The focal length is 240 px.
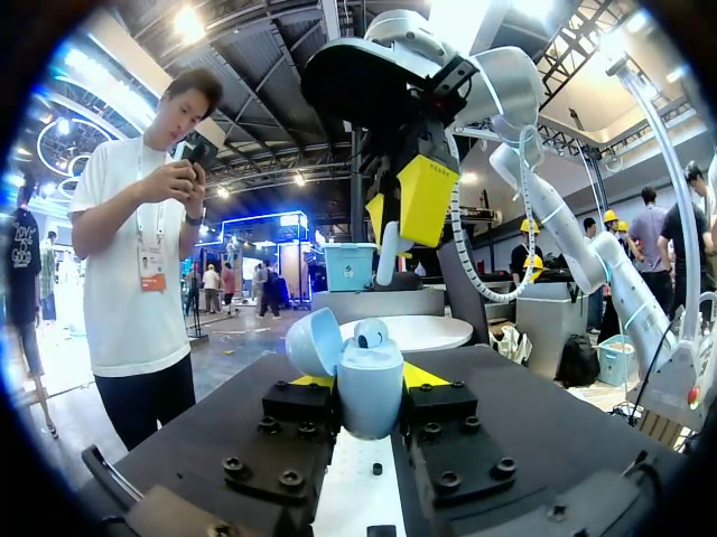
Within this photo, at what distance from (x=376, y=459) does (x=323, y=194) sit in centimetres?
711.8

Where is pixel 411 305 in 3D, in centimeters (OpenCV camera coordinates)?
(26.0, 19.7, 142.7)

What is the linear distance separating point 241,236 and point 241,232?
0.138m

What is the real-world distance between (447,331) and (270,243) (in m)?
6.371

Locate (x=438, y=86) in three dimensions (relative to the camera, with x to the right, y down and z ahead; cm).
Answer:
(4.3, -11.6, 10.7)

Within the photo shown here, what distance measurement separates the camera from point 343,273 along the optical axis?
1.542m

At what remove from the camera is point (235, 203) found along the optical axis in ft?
20.738

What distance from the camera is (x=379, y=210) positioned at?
14.1 centimetres

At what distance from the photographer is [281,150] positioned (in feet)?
18.913

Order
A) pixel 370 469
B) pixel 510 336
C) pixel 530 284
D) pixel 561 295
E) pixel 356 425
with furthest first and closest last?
pixel 530 284 → pixel 561 295 → pixel 510 336 → pixel 370 469 → pixel 356 425

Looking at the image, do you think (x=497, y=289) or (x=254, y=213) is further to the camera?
(x=254, y=213)

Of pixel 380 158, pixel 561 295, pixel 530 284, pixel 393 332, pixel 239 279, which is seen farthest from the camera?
pixel 239 279

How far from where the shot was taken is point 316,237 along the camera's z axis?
258.03 inches

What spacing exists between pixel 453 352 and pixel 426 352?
0.078 meters

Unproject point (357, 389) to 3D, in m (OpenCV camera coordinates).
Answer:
(-0.004, 0.046, 0.085)

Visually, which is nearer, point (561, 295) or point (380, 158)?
point (380, 158)

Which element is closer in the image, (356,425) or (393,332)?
(356,425)

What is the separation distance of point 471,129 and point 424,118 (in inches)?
150.08

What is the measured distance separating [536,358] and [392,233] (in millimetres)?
2228

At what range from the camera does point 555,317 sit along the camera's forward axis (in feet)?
4.761

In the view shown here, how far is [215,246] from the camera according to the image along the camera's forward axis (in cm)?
589.7

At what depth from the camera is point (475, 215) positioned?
16.992 feet

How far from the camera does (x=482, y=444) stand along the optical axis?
2.12 inches
